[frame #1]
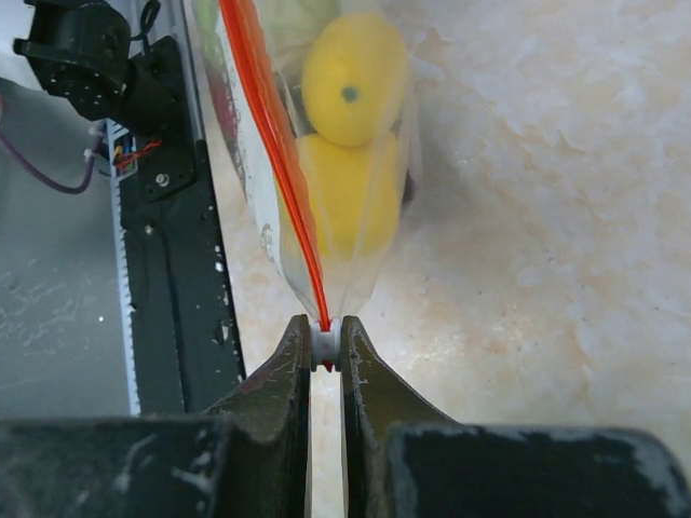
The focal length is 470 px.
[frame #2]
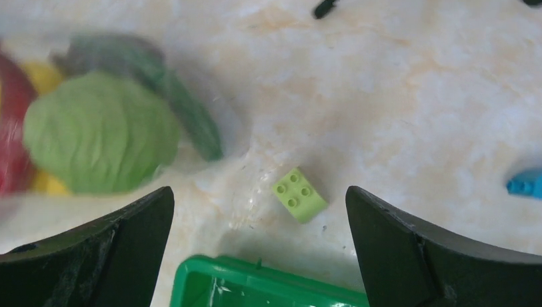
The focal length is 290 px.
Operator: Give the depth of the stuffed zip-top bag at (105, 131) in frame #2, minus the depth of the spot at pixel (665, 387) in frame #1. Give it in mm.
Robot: -102 mm
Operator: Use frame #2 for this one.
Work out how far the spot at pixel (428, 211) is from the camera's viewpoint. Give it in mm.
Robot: 269 mm
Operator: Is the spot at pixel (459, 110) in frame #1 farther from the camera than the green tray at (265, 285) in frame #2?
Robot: yes
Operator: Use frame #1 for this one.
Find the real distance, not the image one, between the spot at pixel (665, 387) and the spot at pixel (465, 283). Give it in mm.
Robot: 141 mm
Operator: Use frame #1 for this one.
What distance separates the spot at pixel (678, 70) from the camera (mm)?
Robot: 325 mm
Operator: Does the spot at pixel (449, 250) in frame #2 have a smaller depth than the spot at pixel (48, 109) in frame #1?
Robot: yes
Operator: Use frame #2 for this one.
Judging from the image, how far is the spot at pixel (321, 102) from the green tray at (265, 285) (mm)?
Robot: 178 mm
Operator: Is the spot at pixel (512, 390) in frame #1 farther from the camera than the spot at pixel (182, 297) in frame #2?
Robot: yes
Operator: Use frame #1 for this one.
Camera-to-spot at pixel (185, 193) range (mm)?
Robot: 479 mm
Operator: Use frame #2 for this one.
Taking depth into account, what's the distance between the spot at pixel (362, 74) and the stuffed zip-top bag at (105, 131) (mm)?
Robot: 231 mm
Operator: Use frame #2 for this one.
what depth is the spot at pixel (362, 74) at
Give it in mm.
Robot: 286 mm
